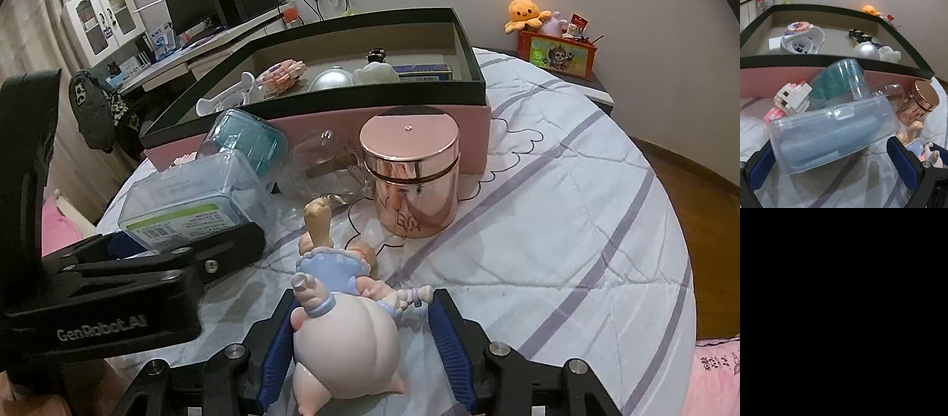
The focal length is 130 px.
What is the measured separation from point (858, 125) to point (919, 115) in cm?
10.6

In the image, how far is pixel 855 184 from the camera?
10.2 cm

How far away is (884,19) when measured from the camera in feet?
3.257

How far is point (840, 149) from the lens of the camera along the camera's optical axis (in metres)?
0.073

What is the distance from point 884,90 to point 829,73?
68 mm

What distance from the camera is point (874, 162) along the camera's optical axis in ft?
0.391

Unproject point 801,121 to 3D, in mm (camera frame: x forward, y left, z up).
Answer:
(70, 24, -10)

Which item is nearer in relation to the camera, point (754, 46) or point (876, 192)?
point (876, 192)

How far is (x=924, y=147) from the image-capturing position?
13.7 centimetres

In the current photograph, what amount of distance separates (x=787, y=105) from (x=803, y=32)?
9.7 cm

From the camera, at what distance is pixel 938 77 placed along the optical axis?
1796mm

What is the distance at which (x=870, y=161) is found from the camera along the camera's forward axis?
11.9 cm

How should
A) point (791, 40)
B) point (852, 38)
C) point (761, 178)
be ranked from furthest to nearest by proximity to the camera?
point (852, 38), point (791, 40), point (761, 178)

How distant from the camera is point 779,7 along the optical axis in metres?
0.204

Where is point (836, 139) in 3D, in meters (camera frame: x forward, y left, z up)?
(0.073, 0.004, -0.021)

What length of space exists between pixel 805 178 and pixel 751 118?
83 mm

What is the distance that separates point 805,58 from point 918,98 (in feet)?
0.418

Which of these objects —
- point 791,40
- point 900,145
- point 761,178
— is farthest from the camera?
point 791,40

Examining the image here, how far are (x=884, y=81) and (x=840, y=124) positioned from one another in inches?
3.47

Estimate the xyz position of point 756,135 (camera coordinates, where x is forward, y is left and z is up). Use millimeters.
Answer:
(102, 85, -32)

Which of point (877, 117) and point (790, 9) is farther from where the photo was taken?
point (790, 9)

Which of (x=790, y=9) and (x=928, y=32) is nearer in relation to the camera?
(x=790, y=9)

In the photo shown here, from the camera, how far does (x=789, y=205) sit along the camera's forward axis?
0.243ft
